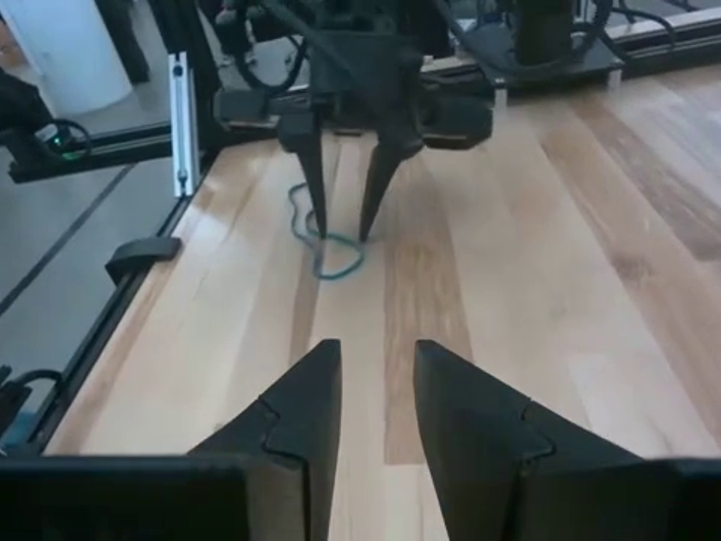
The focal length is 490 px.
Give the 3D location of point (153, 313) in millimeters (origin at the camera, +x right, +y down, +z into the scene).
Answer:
(-143, 30, 330)

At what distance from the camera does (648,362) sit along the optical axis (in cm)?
23.6

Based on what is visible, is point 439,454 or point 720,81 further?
point 720,81

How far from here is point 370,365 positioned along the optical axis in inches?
10.34

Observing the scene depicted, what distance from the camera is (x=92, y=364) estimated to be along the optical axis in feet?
0.981

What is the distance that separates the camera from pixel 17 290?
193.1 centimetres

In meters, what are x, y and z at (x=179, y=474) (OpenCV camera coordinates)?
(-0.013, 0.015, 0.035)

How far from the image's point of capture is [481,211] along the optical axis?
36.1 cm

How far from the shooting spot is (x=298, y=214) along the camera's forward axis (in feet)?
1.325

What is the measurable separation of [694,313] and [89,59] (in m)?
4.032

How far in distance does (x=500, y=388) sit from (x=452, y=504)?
0.021 m

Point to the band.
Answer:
(334, 257)

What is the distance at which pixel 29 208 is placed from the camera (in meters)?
2.591

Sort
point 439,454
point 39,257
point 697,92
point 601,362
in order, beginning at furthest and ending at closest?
point 39,257
point 697,92
point 601,362
point 439,454

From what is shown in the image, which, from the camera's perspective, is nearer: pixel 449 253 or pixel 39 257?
pixel 449 253

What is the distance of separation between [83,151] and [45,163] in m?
0.045

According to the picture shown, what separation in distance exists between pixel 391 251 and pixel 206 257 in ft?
0.476

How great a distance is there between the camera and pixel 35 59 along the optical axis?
3.277 meters
